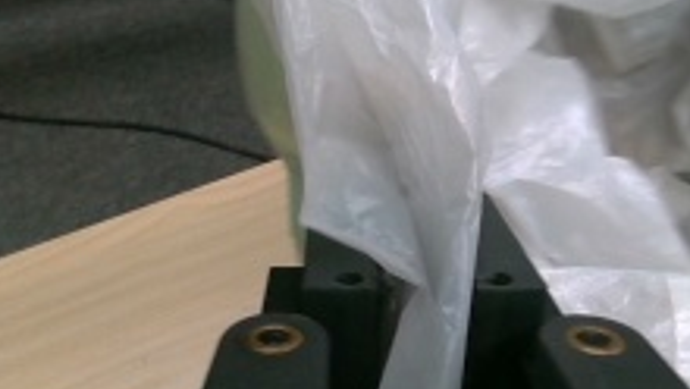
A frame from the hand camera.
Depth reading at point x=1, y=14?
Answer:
5.2 ft
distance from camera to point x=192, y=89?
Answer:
5.0 ft
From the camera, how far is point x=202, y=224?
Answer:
1.5 ft
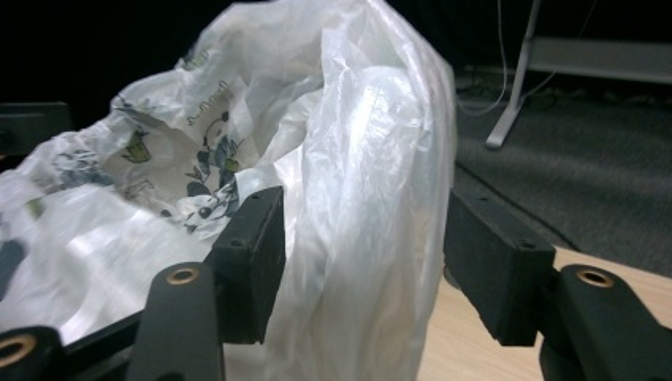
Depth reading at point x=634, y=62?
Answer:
4.9 ft
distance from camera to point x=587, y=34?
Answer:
5.1 ft
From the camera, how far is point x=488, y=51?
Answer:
6.4 ft
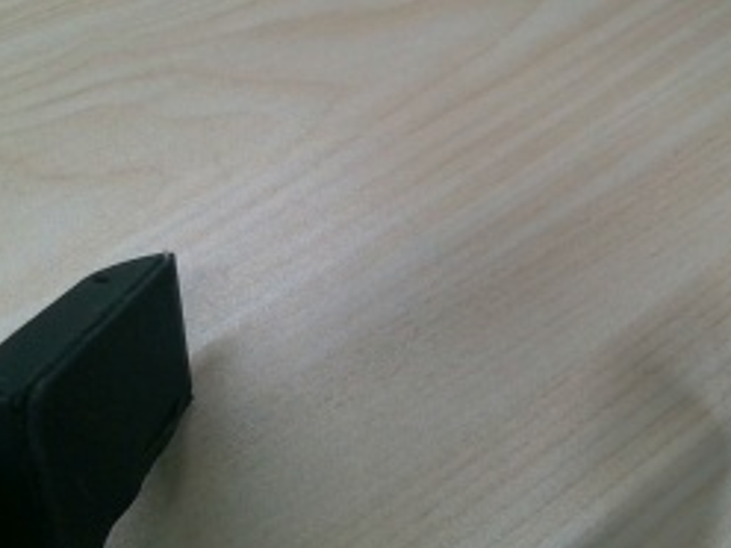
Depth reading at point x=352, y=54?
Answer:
0.5 ft
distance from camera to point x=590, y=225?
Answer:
0.4 ft
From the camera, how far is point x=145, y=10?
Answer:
0.5 ft
